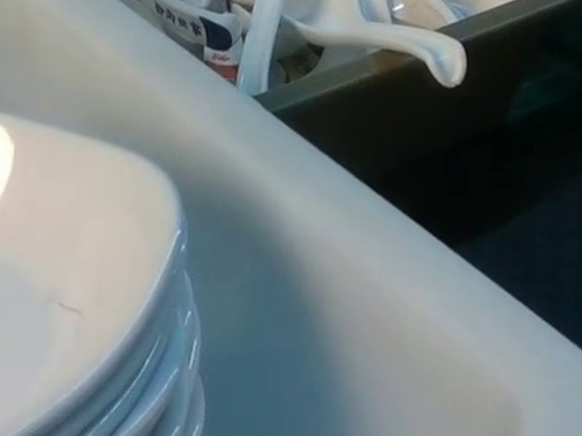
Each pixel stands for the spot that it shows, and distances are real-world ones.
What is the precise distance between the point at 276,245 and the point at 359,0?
23.7cm

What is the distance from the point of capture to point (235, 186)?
0.33m

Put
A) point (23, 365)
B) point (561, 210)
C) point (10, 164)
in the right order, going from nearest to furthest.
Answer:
point (23, 365) → point (10, 164) → point (561, 210)

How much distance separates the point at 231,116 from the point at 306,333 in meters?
0.07

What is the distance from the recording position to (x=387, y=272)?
29.1cm

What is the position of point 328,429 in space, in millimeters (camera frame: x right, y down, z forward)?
(10, 57, 328)

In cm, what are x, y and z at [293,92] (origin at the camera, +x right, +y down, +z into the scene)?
(0.1, -4.7, 45.5)

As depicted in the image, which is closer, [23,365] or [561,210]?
[23,365]

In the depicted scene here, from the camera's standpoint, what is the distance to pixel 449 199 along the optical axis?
1.764 ft

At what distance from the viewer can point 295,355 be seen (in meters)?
0.33

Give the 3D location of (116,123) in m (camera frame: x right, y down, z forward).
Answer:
(-0.055, -0.030, 0.382)

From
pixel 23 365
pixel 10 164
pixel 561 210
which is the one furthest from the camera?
pixel 561 210

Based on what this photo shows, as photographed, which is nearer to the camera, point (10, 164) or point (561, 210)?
point (10, 164)

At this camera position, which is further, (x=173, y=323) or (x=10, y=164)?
(x=10, y=164)

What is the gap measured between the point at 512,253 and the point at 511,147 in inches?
2.91

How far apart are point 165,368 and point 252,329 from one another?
0.227 ft

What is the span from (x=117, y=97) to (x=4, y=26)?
86 mm

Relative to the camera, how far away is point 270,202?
1.046ft

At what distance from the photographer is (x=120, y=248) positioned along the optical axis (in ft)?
0.96

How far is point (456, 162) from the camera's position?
0.55 meters

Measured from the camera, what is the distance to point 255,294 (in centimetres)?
33.8

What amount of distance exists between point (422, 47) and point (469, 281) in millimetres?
172

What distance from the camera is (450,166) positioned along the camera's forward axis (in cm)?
55.2
